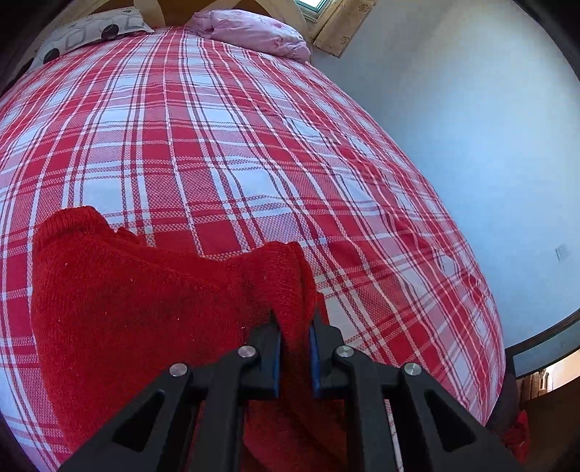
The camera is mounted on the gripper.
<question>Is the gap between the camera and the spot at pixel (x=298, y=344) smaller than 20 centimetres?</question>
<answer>Yes.</answer>
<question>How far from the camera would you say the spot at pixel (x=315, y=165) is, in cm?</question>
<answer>31.3</answer>
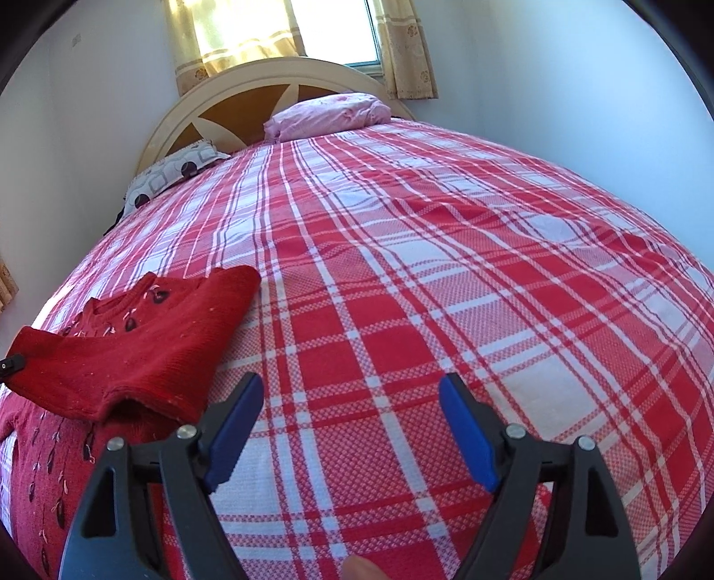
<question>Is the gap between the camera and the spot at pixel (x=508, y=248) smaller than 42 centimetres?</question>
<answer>Yes.</answer>
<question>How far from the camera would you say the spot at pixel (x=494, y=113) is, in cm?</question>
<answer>129.0</answer>
